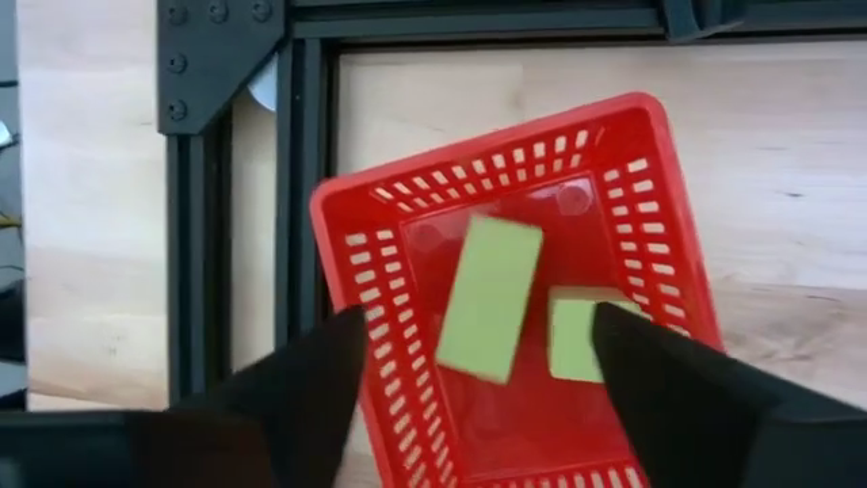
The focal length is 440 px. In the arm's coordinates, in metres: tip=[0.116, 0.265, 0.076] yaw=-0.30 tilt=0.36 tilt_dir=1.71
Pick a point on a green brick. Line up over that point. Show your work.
Green brick: pixel (488, 298)
Going straight down, the gripper lands at: (489, 294)
Offset right in the picture ~ 0.000 m
Offset up in the picture ~ -0.002 m
Picture right, in the arm's axes = (cos(yaw), sin(yaw)) = (cos(-0.30), sin(-0.30)) = (0.955, -0.296)
Picture up, in the arm's axes = (-sin(yaw), cos(yaw)) = (0.296, 0.955)
Move = offset right * picture right + offset up * picture up = 0.000 * (0.955, -0.296) + (-0.002) * (0.296, 0.955) = (-0.001, -0.002) m
Target = tip + move = (0.116, 0.265) + (-0.001, -0.002) = (0.115, 0.263) m
Length of the move = sqrt((-0.001)**2 + (-0.002)**2) = 0.002 m
Lined up already (within 0.02 m)? 0.002 < 0.02, so yes
